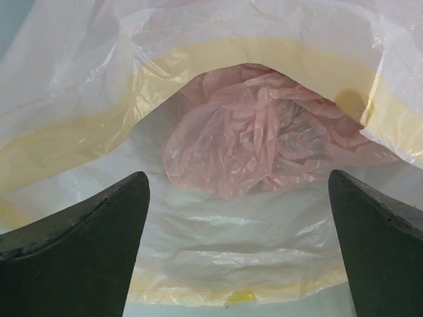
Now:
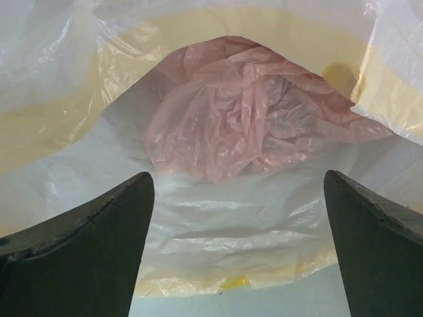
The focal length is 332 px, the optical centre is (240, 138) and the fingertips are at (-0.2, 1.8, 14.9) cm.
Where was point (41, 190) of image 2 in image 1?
[70, 196]
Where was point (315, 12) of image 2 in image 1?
[329, 44]
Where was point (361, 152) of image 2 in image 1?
[367, 176]
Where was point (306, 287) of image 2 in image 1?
[311, 305]
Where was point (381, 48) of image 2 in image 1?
[388, 78]
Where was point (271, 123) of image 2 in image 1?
[282, 144]
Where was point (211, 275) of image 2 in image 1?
[219, 287]
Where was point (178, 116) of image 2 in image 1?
[195, 134]
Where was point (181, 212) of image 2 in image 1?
[193, 226]
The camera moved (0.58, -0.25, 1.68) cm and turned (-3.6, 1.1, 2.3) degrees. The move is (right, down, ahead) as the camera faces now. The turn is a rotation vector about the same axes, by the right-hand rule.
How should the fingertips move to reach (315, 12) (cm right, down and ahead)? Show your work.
Same point in image 1: (329, 44)
Lens distortion: small
Without the rotation = (329, 44) rotated by (3.6, -1.1, -2.3) degrees = (320, 18)
Disparity in y = 18 - 12 = 6 px, too small to triangulate
Depth ≈ 15.3 cm
Right of the camera = (x - centre x) × depth / focal length = (315 - 240) × 15.3 / 332 = 3.5 cm
Down from the camera = (y - centre y) × depth / focal length = (12 - 138) × 15.3 / 332 = -5.8 cm
From the fingertips = (right, down, depth) - fingertips = (3.5, -5.8, 15.3) - (-0.2, 1.8, 14.9) = (3.7, -7.6, 0.4) cm
Between the fingers? no
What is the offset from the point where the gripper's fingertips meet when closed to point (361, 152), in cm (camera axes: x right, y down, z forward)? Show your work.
Same point in image 1: (367, 176)
Lens distortion: small
Without the rotation = (367, 176) rotated by (3.6, -1.1, -2.3) degrees = (360, 150)
Disparity in y = 150 - 152 = -2 px, too small to triangulate
Depth ≈ 35.4 cm
Right of the camera = (x - centre x) × depth / focal length = (361 - 240) × 35.4 / 332 = 12.9 cm
Down from the camera = (y - centre y) × depth / focal length = (152 - 138) × 35.4 / 332 = 1.5 cm
From the fingertips = (right, down, depth) - fingertips = (12.9, 1.5, 35.4) - (-0.2, 1.8, 14.9) = (13.1, -0.3, 20.5) cm
Between the fingers? no
